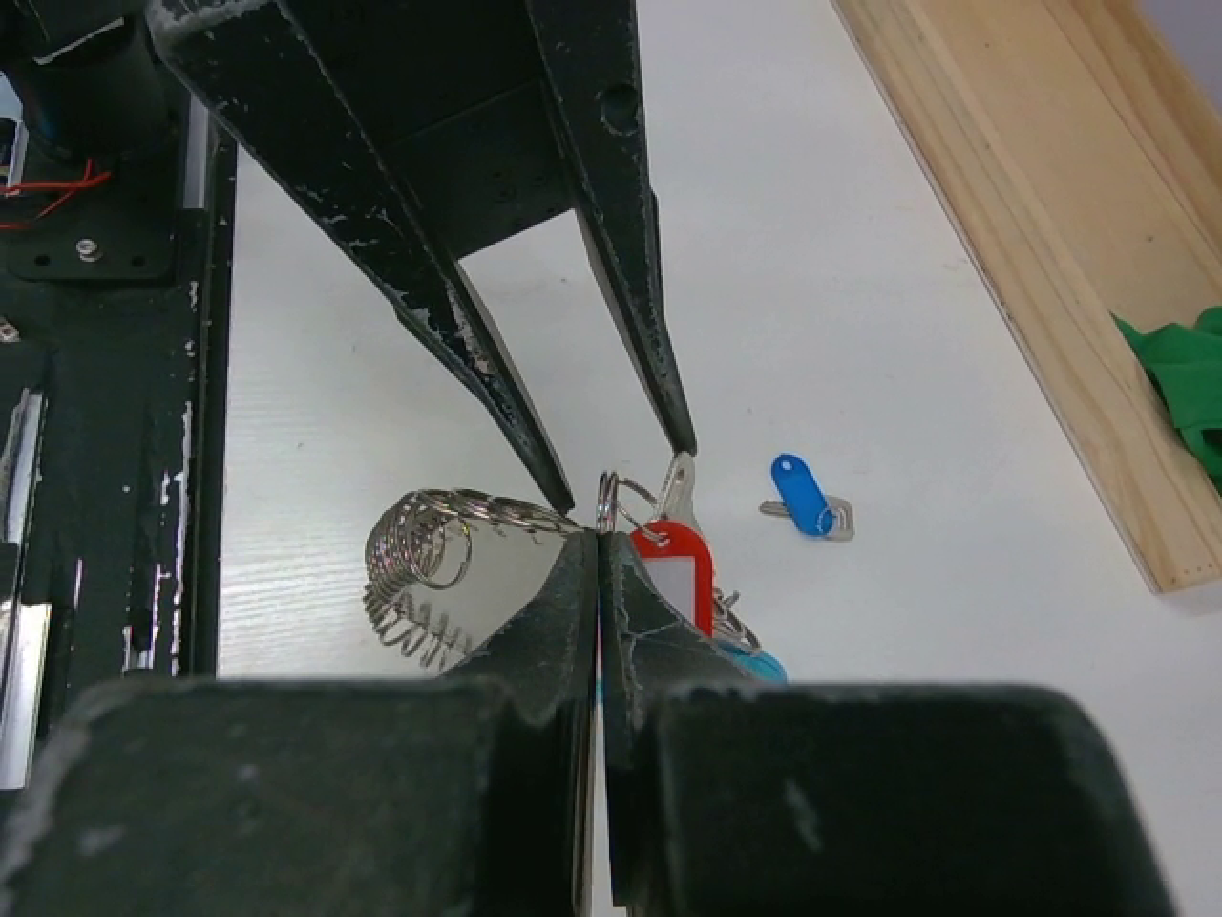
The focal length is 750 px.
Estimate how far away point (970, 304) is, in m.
0.49
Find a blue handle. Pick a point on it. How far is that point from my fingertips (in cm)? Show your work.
Where the fingertips would meet: at (601, 545), depth: about 14.9 cm
Blue handle: at (804, 497), depth: about 39.3 cm
Forward = object depth - fingertip depth = 39.3 - 14.9 = 24.4 cm
Right of the fingertips: about 10.4 cm
Down from the fingertips: about 0.2 cm
Distance = sqrt(forward^2 + right^2 + down^2) = sqrt(24.4^2 + 10.4^2 + 0.2^2) = 26.5 cm
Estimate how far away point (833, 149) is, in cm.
52.2
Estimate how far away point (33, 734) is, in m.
0.28
